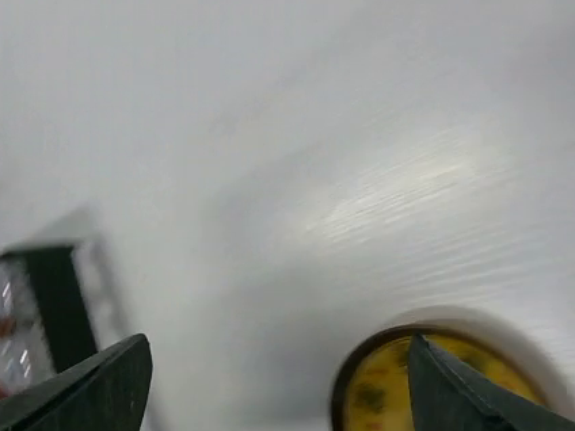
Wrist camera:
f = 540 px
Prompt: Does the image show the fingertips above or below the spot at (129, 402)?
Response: Above.

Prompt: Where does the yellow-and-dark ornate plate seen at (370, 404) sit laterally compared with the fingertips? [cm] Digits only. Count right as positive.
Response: 6

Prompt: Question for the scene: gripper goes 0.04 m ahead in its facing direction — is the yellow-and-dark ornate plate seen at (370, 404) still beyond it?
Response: Yes.

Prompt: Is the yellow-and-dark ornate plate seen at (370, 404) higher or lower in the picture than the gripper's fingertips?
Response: Lower.

